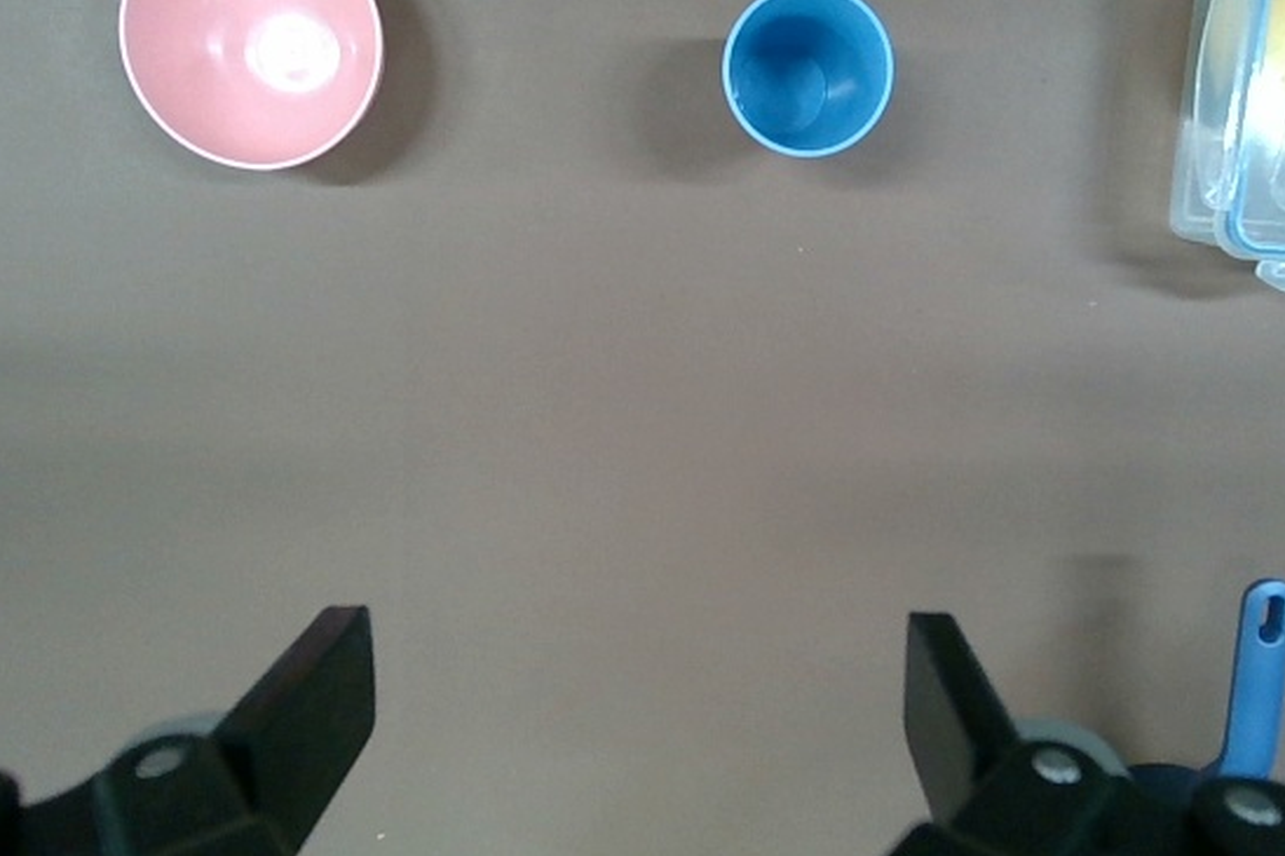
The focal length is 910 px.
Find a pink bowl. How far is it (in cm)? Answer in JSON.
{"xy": [252, 50], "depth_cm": 51.0}
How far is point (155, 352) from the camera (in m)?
0.547
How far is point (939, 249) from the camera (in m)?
0.562
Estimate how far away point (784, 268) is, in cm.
55.9
